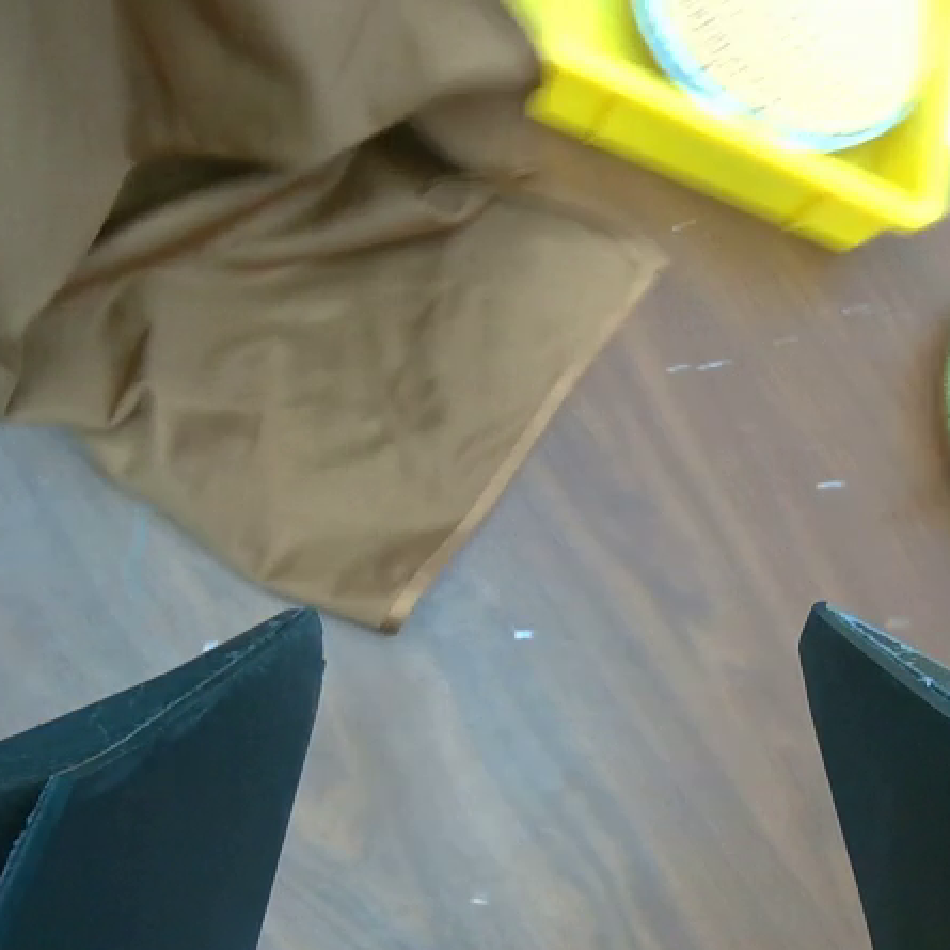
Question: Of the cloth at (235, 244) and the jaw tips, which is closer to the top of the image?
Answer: The cloth at (235, 244).

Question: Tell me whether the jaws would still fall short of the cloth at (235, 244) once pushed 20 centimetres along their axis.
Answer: Yes.

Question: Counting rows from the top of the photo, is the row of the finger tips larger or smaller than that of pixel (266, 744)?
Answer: Smaller.

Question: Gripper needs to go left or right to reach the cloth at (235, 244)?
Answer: Left.

